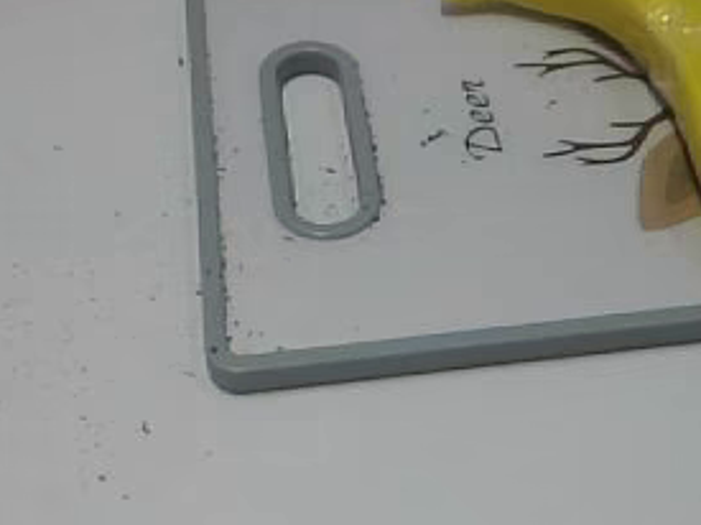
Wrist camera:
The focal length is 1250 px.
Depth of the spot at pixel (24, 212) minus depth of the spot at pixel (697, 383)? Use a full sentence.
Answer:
Depth-wise, the spot at pixel (24, 212) exceeds the spot at pixel (697, 383) by 0.074 m.
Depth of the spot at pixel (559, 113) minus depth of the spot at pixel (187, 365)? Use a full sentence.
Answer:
Depth-wise, the spot at pixel (559, 113) exceeds the spot at pixel (187, 365) by 0.065 m.
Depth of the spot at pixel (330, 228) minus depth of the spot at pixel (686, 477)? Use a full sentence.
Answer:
Depth-wise, the spot at pixel (330, 228) exceeds the spot at pixel (686, 477) by 0.075 m.
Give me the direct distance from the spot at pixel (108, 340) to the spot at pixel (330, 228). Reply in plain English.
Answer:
Straight-line distance, the spot at pixel (108, 340) to the spot at pixel (330, 228): 0.089 m.
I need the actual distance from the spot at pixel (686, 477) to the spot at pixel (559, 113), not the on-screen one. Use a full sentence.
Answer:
Taking depth into account, the spot at pixel (686, 477) and the spot at pixel (559, 113) are 0.168 m apart.
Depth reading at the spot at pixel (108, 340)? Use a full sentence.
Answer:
From the lens, the spot at pixel (108, 340) is about 0.438 m away.
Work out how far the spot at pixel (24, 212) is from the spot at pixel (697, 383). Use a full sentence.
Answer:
Measured point to point, the spot at pixel (24, 212) and the spot at pixel (697, 383) are 0.256 m apart.
